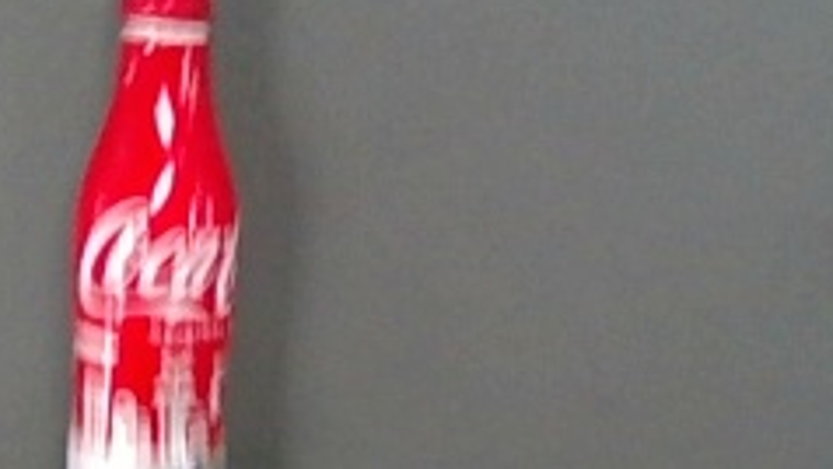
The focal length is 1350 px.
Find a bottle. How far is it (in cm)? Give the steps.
Pixel: (155, 218)
Edges: (74, 262), (235, 267)
Size in the image = sqrt((235 - 74)^2 + (267 - 262)^2) = 161 px
Physical size: about 4.9 cm
Distance = focal length * physical size / size in the image = 1350 * 4.9 / 161 = 41.1 cm
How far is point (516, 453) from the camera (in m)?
0.474
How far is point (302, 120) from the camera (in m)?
0.438
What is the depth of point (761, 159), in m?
0.445
